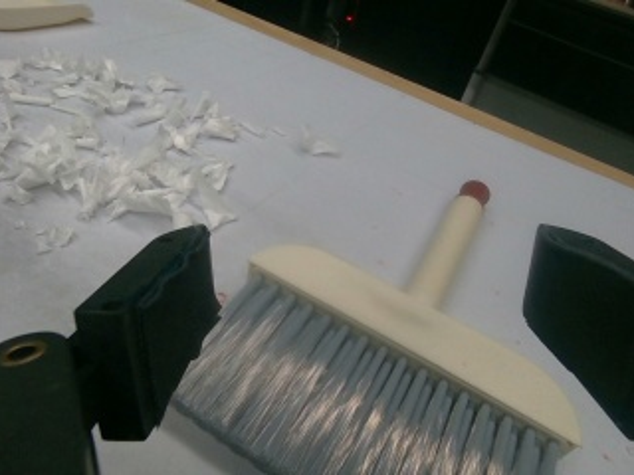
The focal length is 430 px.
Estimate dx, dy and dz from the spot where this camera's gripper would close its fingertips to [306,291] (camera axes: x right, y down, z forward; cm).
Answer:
(-1.9, 1.9, 8.8)

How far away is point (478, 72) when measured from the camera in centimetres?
156.6

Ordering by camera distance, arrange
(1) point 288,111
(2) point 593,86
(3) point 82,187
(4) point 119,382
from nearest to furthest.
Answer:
(4) point 119,382 < (3) point 82,187 < (1) point 288,111 < (2) point 593,86

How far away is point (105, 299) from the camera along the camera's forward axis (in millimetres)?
67

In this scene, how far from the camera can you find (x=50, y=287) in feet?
0.660

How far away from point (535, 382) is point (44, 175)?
27.8 centimetres

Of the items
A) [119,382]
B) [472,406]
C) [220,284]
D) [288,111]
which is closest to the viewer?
[119,382]

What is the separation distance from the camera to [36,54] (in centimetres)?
36.6

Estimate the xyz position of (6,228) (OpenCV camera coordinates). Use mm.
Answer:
(-155, -4, 222)

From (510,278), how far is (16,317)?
0.869 ft

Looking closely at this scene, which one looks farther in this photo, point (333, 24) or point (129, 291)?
point (333, 24)

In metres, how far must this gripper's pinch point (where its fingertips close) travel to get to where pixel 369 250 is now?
0.153

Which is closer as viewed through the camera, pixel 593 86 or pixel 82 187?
pixel 82 187

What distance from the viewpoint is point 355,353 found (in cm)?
18.7

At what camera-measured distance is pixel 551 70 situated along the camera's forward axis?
145.4 cm

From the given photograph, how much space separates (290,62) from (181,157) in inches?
8.84

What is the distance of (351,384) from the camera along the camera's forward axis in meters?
0.177

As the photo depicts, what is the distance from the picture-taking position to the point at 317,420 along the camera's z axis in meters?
0.166

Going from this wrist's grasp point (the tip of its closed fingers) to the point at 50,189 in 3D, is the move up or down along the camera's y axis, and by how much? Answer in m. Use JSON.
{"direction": "up", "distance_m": 0.034}

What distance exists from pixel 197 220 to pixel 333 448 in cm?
14.8

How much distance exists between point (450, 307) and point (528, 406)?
0.247 ft

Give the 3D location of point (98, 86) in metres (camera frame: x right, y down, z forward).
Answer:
(-0.171, -0.119, 0.344)

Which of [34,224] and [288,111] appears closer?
[34,224]

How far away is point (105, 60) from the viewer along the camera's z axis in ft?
1.193

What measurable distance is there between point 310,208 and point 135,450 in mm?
168

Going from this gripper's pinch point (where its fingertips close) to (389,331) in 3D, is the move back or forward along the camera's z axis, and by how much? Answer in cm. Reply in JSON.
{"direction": "forward", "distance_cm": 7.8}

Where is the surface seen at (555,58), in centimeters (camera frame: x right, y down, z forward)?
(82.0, -61.5, 143.1)
